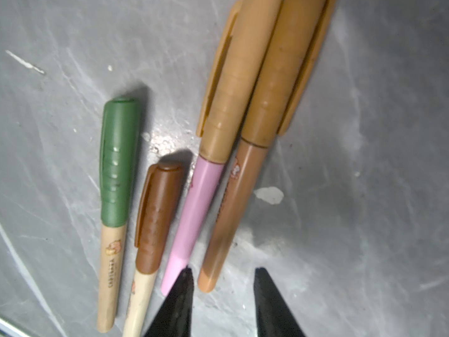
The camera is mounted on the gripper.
Operator: Sweeping upward from the bottom border of the picture, would the brown pen at (161, 194) be reached after the green pen at (123, 108)?
Robot: no
Operator: To drag a selection box from the center of the green pen at (123, 108) to the center of the brown pen at (161, 194) in top-origin pixel coordinates, would the y displacement be positive or negative?
Robot: positive
